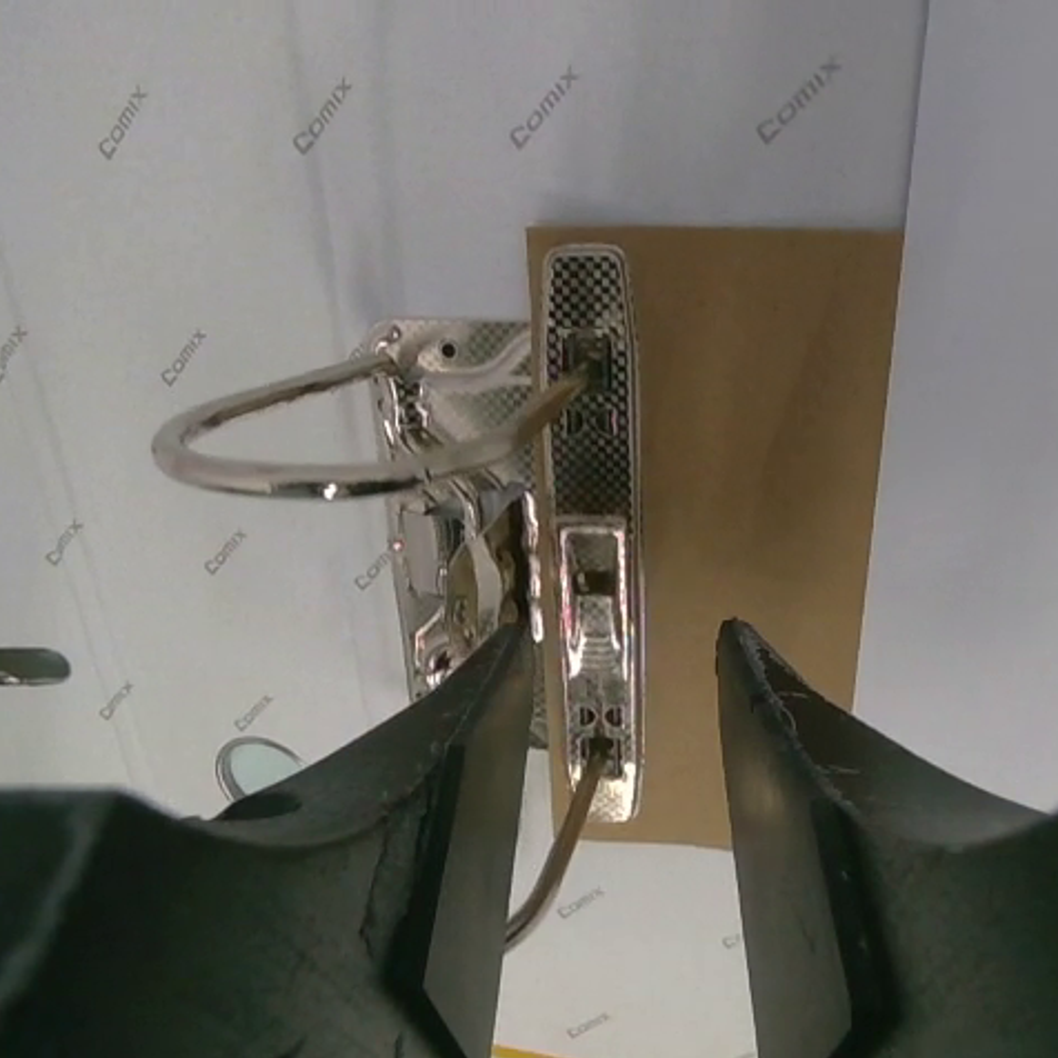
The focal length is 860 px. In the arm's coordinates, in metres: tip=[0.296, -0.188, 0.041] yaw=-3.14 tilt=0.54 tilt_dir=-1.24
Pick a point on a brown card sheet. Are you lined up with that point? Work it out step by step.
Brown card sheet: at (765, 323)
Where the gripper would land: (628, 632)
Gap right in the picture: about 0.024 m
Gap up in the picture: about 0.059 m
Picture right, in the arm's axes = (cos(yaw), sin(yaw)) = (cos(-3.14), sin(-3.14)) = (-1.000, -0.002)
Picture up, in the arm's axes = (-sin(yaw), cos(yaw)) = (0.002, -1.000)
Move = gap right * picture right + gap up * picture up = 0.024 * (-1.000, -0.002) + 0.059 * (0.002, -1.000) = (-0.024, -0.059) m
Target = tip + move = (0.296, -0.188) + (-0.024, -0.059) = (0.272, -0.247) m
Distance to move = sqrt((-0.024)^2 + (-0.059)^2) = 0.064 m
Lined up (within 0.02 m)? 0.064 >= 0.02, so no
